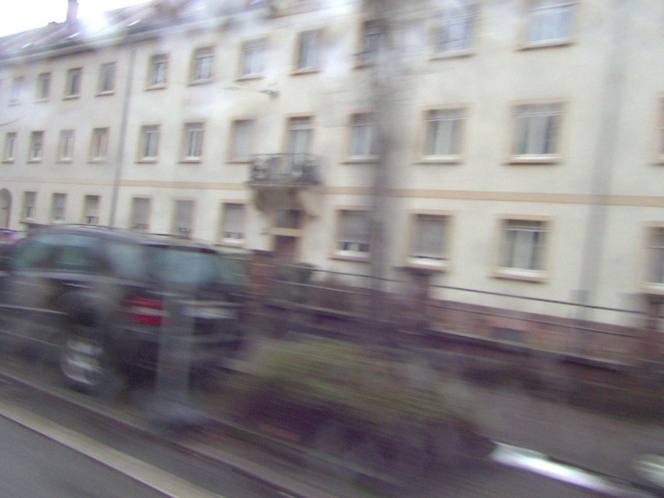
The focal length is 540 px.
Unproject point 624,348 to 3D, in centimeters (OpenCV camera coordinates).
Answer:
(698, 227, 1230)

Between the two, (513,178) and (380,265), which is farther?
(513,178)

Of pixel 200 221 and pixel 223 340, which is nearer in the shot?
pixel 223 340

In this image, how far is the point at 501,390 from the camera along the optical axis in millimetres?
7757

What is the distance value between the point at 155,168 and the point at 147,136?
1786 mm

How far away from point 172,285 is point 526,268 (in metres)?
11.0

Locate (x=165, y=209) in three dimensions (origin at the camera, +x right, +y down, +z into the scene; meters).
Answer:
(-6.77, -1.55, 22.51)

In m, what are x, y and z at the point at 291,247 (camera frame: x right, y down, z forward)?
(-1.37, -0.03, 18.86)

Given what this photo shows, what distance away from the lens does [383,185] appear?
5081 millimetres

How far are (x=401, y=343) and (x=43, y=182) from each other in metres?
25.0

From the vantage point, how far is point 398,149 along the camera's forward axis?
5.12m

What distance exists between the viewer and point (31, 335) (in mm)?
6652

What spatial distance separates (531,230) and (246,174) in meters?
10.6

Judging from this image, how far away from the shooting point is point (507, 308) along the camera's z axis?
14021 mm

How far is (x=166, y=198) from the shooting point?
886 inches

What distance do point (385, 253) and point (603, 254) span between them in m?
9.92

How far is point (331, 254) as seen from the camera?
690 inches

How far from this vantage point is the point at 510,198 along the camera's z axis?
47.0 ft

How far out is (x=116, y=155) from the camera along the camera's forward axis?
81.1ft

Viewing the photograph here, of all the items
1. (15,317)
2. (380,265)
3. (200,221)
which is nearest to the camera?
(380,265)

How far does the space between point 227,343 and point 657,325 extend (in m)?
5.63

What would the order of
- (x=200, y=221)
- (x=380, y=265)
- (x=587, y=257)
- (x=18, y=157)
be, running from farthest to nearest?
1. (x=18, y=157)
2. (x=200, y=221)
3. (x=587, y=257)
4. (x=380, y=265)

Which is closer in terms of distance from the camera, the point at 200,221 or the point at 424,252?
the point at 424,252
